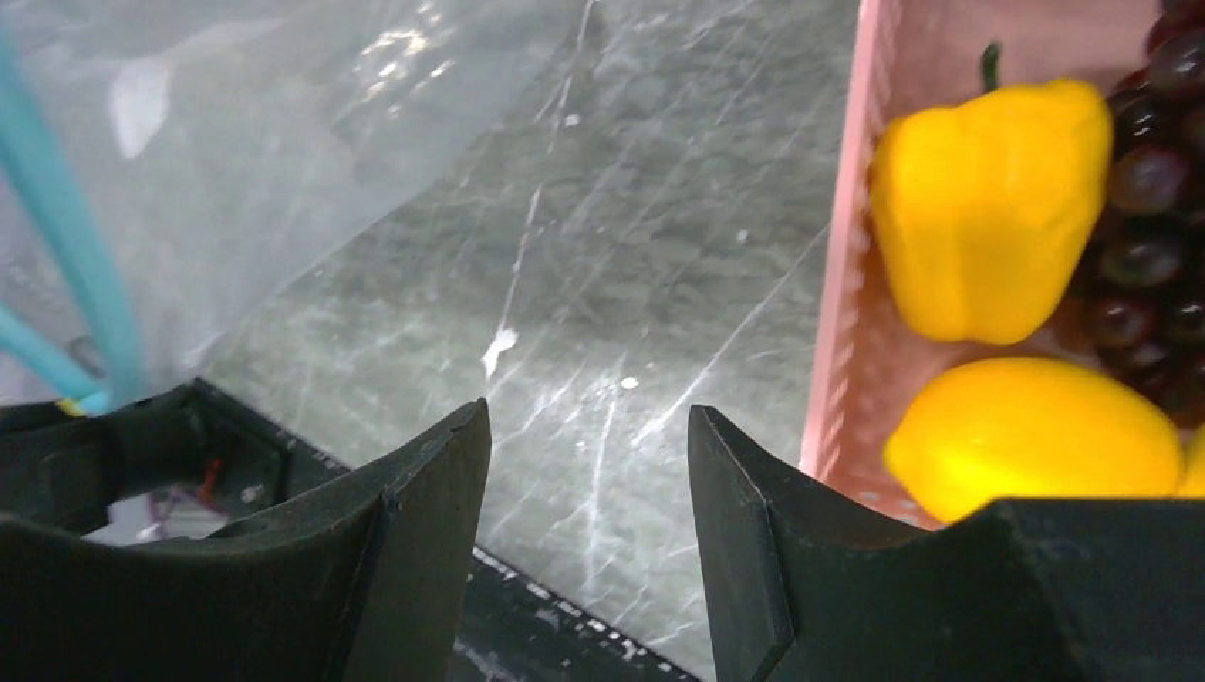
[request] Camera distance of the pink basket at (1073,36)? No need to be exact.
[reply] 0.23 meters.
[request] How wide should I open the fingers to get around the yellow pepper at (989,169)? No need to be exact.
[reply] 0.07 meters.
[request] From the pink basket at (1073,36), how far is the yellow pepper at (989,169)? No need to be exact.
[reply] 0.09 meters.
